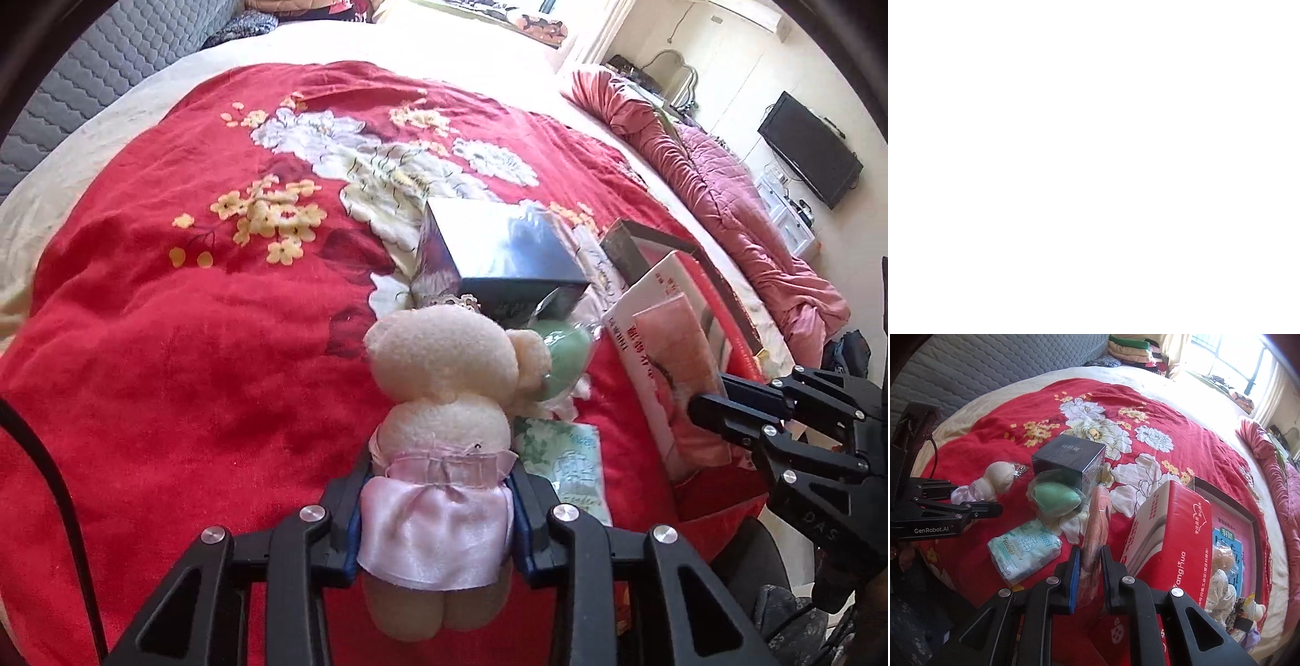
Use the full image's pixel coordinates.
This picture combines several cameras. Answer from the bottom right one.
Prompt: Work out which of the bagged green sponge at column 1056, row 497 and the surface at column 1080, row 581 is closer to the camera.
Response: The surface at column 1080, row 581

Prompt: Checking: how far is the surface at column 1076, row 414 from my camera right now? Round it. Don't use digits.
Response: Thirty-six centimetres

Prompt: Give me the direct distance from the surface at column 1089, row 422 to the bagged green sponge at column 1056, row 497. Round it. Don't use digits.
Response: Twenty-seven centimetres

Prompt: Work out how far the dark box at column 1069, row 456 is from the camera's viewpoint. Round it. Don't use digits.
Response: Eighteen centimetres

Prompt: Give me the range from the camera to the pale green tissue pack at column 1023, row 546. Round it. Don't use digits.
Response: Sixteen centimetres

